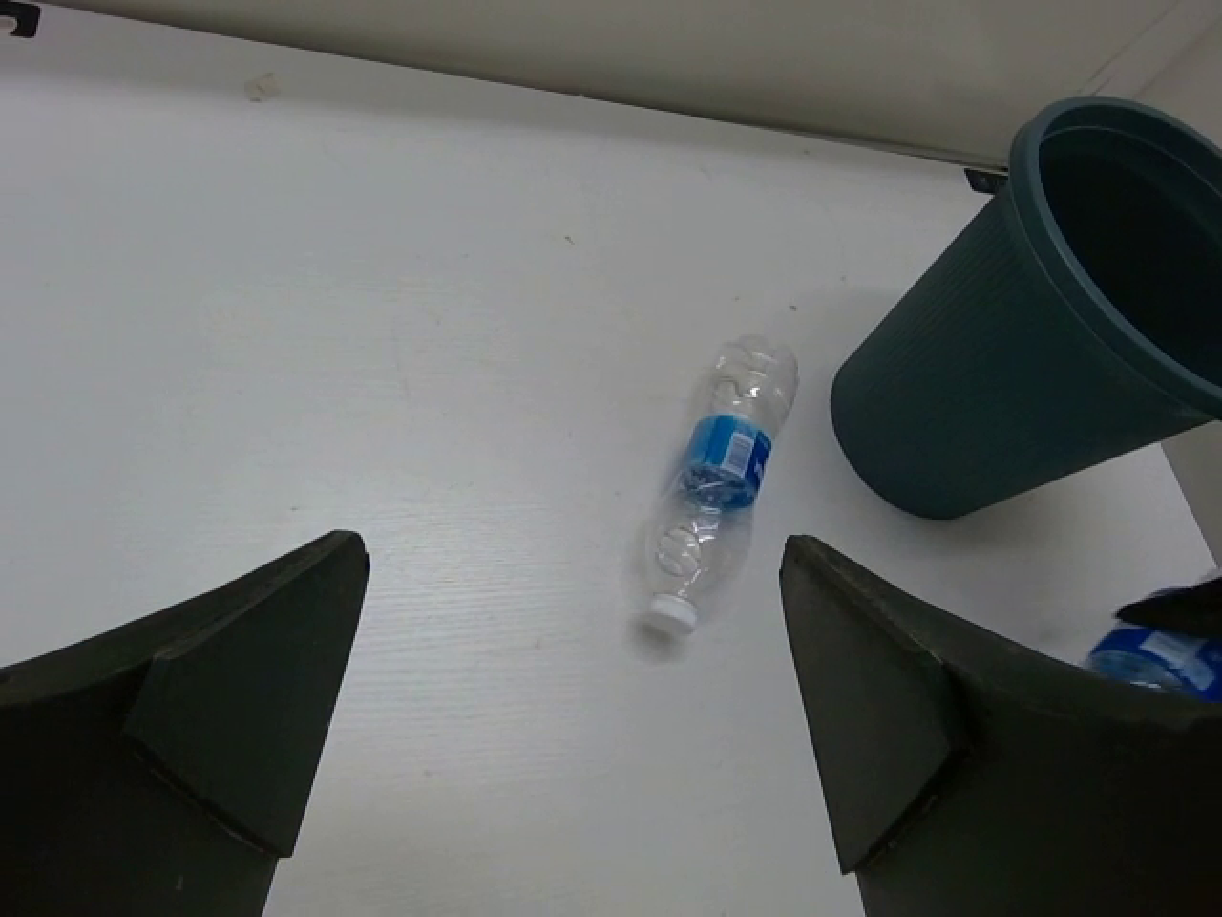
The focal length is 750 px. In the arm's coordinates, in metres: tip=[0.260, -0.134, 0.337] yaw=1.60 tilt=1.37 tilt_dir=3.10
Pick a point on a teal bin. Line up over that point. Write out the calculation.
Teal bin: at (1054, 344)
Where the gripper would land: (400, 739)
Offset right in the image ≈ 0.303 m
Offset up in the image ≈ 0.192 m
Image right, in the arm's axes = (cos(yaw), sin(yaw)) = (cos(1.60), sin(1.60)) = (-0.029, 1.000)
Image up, in the arm's axes = (-sin(yaw), cos(yaw)) = (-1.000, -0.029)
Move = offset right × image right + offset up × image up = 0.303 × (-0.029, 1.000) + 0.192 × (-1.000, -0.029) = (-0.201, 0.297) m
New position = tip + move = (0.260, -0.134) + (-0.201, 0.297) = (0.059, 0.163) m
Length of the move = √((-0.201)² + 0.297²) = 0.359 m
Lined up before moving (within 0.02 m)? 0.359 ≥ 0.02, so no
